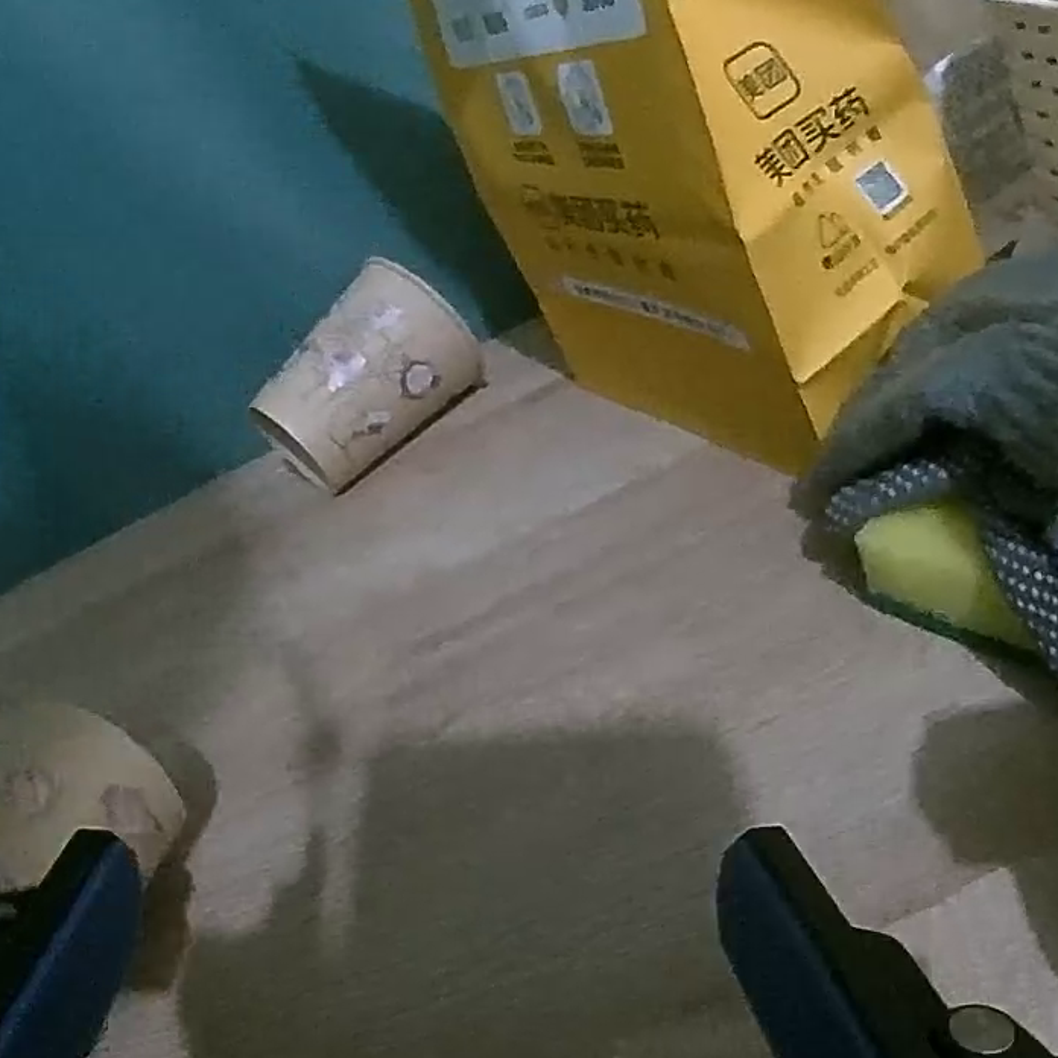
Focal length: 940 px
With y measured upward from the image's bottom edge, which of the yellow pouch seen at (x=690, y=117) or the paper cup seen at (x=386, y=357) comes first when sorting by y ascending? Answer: the paper cup
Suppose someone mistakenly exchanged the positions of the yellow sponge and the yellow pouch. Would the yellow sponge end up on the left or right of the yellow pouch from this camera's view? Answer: left
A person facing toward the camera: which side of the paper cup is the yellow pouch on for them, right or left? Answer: left
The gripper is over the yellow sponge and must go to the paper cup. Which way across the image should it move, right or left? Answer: left
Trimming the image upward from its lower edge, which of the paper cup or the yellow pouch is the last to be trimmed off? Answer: the yellow pouch
